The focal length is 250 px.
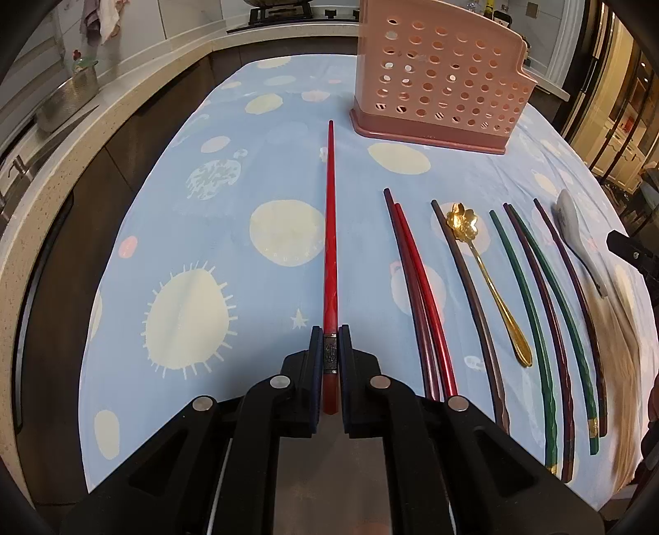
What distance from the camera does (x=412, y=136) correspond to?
0.213 metres

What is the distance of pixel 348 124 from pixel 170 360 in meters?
0.250

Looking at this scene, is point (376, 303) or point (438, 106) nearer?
point (376, 303)

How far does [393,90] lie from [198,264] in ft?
0.675

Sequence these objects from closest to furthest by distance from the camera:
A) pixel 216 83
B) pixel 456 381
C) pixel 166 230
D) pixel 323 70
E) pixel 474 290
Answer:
pixel 456 381
pixel 474 290
pixel 166 230
pixel 323 70
pixel 216 83

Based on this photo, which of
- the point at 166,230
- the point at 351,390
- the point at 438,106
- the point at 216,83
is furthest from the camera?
the point at 216,83

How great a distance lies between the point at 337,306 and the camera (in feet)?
0.445

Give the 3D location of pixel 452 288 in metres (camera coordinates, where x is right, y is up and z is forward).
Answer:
(0.074, -0.013, 0.142)

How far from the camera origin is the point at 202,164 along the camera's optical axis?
0.640 ft

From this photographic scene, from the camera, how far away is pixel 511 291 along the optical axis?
0.460ft

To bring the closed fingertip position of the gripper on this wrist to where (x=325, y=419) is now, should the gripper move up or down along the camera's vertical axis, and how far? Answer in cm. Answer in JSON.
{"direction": "down", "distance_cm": 3.9}

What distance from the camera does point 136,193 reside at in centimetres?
33.7

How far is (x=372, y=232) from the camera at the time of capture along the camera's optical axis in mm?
160

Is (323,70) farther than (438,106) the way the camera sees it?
Yes

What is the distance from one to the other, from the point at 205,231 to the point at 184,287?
0.139ft

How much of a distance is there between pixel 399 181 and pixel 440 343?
0.124 m

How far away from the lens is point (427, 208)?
17.2 cm

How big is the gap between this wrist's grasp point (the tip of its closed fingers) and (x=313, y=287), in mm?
27

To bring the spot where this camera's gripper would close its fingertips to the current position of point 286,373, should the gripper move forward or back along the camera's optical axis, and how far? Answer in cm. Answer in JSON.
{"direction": "back", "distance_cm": 4.7}

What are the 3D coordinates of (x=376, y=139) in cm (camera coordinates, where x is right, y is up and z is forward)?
(4.3, 12.0, 21.4)

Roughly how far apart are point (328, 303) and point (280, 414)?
0.246 feet

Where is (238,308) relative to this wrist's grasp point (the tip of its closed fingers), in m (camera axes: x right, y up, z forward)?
(-0.050, 0.012, 0.003)

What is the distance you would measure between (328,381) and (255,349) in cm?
4.1

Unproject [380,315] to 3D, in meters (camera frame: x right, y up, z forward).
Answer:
(0.027, -0.026, 0.133)

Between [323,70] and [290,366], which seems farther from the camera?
[323,70]

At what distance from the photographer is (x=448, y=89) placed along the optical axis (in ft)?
0.543

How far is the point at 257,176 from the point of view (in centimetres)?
18.5
